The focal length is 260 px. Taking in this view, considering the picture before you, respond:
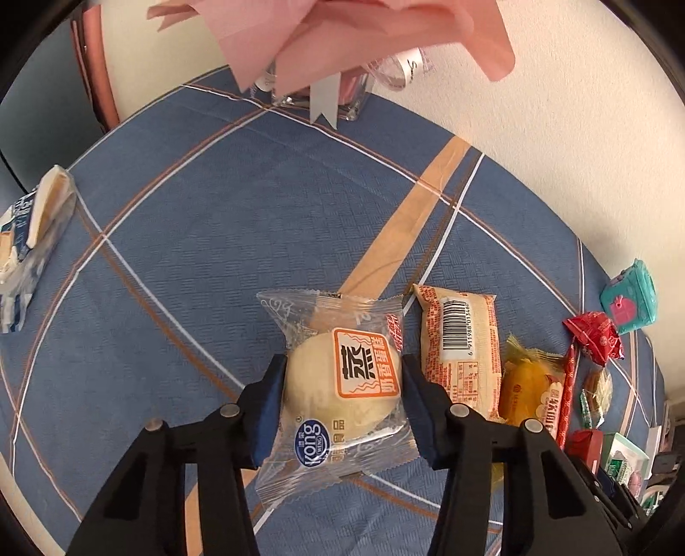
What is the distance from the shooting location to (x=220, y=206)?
184mm

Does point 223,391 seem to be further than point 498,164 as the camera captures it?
No

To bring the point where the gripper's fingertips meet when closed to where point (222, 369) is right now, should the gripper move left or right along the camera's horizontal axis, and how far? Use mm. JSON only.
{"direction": "left", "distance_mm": 71}

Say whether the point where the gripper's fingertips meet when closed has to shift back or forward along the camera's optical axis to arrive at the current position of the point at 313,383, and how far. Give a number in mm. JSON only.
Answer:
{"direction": "back", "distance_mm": 38}

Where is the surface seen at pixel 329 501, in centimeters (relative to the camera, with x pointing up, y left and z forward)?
(-12.5, 0.7, 12.1)

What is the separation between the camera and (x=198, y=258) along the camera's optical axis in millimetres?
164

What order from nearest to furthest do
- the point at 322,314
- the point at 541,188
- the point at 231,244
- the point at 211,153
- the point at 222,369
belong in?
the point at 322,314 < the point at 222,369 < the point at 231,244 < the point at 211,153 < the point at 541,188

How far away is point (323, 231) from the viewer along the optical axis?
0.189 m

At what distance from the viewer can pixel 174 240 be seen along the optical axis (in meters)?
0.166

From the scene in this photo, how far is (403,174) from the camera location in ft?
0.754

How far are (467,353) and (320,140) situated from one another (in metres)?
0.231

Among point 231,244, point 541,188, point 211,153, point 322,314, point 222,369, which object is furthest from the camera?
point 541,188

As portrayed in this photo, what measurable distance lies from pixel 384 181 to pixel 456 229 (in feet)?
0.257

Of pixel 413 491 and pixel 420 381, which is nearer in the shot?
pixel 420 381

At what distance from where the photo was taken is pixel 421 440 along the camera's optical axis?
7.4cm

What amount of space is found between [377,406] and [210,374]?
10.3cm

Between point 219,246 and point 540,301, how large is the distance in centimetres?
28.7

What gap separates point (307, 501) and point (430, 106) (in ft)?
1.434

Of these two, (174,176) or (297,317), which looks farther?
(174,176)

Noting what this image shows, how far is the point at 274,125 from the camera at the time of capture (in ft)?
0.767

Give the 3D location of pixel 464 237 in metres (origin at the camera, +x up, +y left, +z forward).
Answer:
(0.050, -0.110, 0.212)

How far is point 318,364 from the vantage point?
3.80 inches

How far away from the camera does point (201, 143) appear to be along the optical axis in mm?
210

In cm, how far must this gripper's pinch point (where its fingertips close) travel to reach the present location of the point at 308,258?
7.9

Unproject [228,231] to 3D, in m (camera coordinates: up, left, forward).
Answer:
(0.045, 0.082, 0.176)

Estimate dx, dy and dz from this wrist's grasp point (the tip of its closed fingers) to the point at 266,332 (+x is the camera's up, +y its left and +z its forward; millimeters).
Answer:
(11, 45, 24)

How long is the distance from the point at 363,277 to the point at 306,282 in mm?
39
